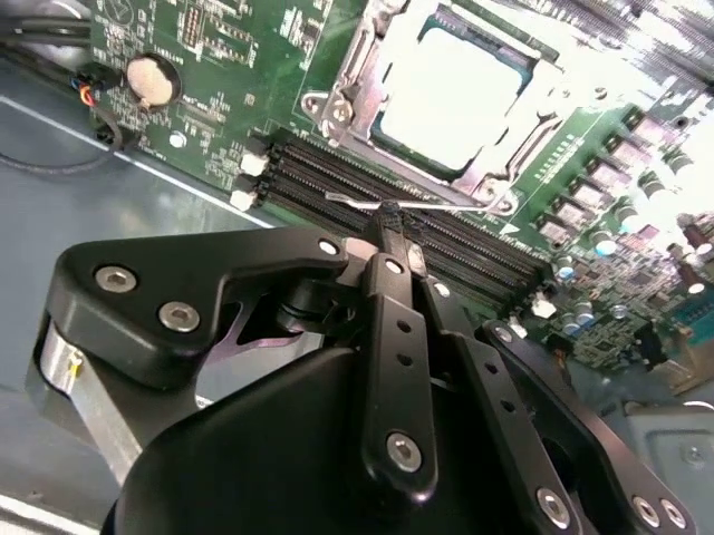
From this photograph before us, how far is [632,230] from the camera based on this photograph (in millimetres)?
181

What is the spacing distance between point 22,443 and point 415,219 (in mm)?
164

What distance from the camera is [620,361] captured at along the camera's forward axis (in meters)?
0.238

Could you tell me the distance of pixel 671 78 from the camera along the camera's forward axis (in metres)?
0.151

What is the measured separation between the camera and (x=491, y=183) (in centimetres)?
18.3

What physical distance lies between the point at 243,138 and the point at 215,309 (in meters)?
0.142

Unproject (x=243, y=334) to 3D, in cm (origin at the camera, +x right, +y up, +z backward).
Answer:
(-2.5, -1.6, -10.1)

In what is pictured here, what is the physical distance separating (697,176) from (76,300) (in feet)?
0.662

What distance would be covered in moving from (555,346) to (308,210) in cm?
15.2

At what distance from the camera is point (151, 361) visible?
0.067 m

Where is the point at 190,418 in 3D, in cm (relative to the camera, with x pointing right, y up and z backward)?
(-2.3, -2.2, -6.2)

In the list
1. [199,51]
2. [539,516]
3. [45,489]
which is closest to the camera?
[539,516]

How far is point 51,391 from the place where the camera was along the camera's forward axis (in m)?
0.076

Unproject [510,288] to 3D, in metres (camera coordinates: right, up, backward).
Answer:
(0.077, -0.011, -0.219)

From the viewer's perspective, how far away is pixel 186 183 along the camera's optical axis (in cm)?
21.6

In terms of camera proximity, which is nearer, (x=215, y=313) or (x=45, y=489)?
(x=215, y=313)

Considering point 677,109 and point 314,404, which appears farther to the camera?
point 677,109

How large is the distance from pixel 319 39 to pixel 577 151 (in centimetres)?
10.9

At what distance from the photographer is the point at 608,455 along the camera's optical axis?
3.40 inches

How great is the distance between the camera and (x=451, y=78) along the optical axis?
159 millimetres

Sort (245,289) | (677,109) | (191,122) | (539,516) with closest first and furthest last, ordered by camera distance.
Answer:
(539,516) → (245,289) → (677,109) → (191,122)

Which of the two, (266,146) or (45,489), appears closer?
(45,489)

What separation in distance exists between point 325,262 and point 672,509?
3.30 inches
